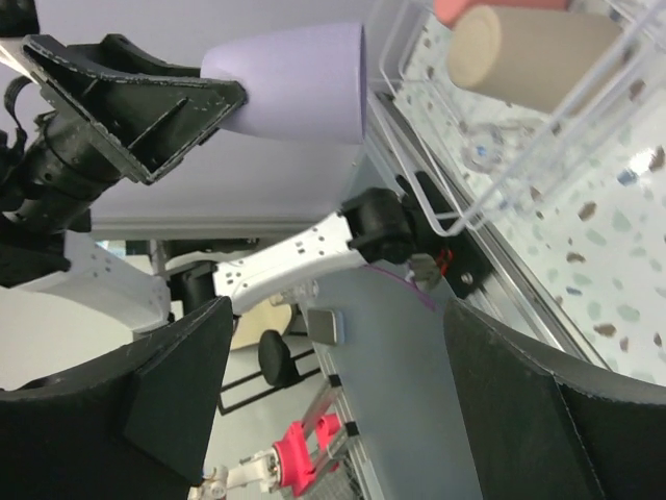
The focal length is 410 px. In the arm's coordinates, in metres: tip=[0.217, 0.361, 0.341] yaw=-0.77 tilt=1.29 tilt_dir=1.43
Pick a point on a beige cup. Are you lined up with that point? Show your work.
Beige cup: pixel (518, 56)
Going straight down, the gripper lands: right of the picture
Gap right in the picture ≈ -0.078 m
Gap up in the picture ≈ 0.168 m
Picture right, in the arm's axes = (cos(yaw), sin(yaw)) = (cos(-0.77), sin(-0.77)) = (0.718, -0.696)
Picture up, in the arm's axes = (-sin(yaw), cos(yaw)) = (0.696, 0.718)
Move = gap right × picture right + gap up × picture up = -0.078 × (0.718, -0.696) + 0.168 × (0.696, 0.718) = (0.061, 0.175) m
Target = tip + move = (0.217, 0.361) + (0.061, 0.175) = (0.278, 0.536) m
Length of the move = √(0.061² + 0.175²) = 0.185 m
Lined up (within 0.02 m)? 0.185 ≥ 0.02, so no
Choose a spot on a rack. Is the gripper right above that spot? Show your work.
Rack: pixel (560, 143)
Going straight down, the gripper lands: right of the picture
Gap right in the picture ≈ -0.139 m
Gap up in the picture ≈ 0.136 m
Picture right, in the arm's axes = (cos(yaw), sin(yaw)) = (cos(-0.77), sin(-0.77)) = (0.718, -0.696)
Picture up, in the arm's axes = (-sin(yaw), cos(yaw)) = (0.696, 0.718)
Move = gap right × picture right + gap up × picture up = -0.139 × (0.718, -0.696) + 0.136 × (0.696, 0.718) = (-0.005, 0.194) m
Target = tip + move = (0.217, 0.361) + (-0.005, 0.194) = (0.212, 0.555) m
Length of the move = √((-0.005)² + 0.194²) = 0.194 m
Lined up (within 0.02 m)? 0.194 ≥ 0.02, so no
